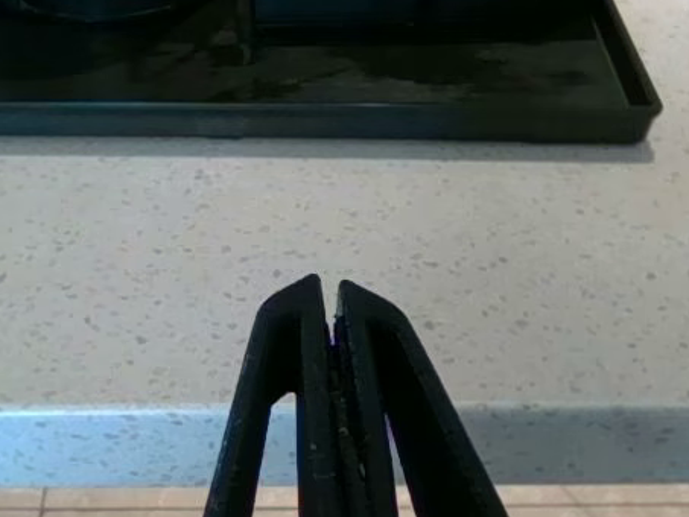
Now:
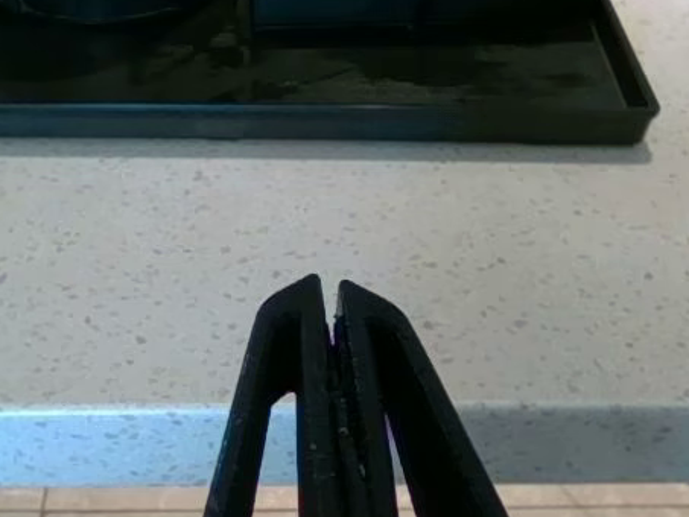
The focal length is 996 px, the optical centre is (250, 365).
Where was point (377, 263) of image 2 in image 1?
[378, 263]
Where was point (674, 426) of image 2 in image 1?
[677, 427]
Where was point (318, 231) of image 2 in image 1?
[319, 231]
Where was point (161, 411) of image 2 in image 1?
[162, 411]
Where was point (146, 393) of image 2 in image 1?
[146, 393]
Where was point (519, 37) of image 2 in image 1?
[521, 35]
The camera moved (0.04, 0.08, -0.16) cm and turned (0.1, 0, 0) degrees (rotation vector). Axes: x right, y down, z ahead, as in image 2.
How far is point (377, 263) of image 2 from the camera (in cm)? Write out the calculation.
In image 1: (378, 263)
Lens distortion: small
With the camera's turn undone = (378, 263) rotated by (-0.1, 0, 0) degrees = (378, 265)
Parallax in y = 265 - 263 = 2 px, too small to triangulate
Depth ~ 37.0 cm
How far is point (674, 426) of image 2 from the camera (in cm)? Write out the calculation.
In image 1: (677, 427)
Lens distortion: small
With the camera's turn undone = (677, 427) rotated by (-0.1, 0, 0) degrees = (677, 429)
Parallax in x = 677 - 674 = 3 px, too small to triangulate
Depth ~ 31.9 cm
